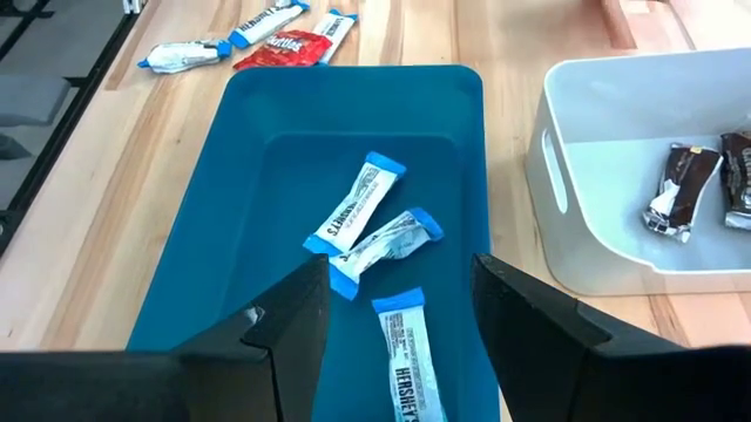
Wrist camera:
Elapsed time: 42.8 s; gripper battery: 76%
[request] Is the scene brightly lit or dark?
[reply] Brightly lit
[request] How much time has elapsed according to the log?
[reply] 42.8 s
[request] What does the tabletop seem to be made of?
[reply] Light-coloured wood
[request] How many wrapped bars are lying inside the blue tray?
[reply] There are three wrapped bars in the blue tray.
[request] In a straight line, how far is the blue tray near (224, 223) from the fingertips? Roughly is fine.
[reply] About 20cm.
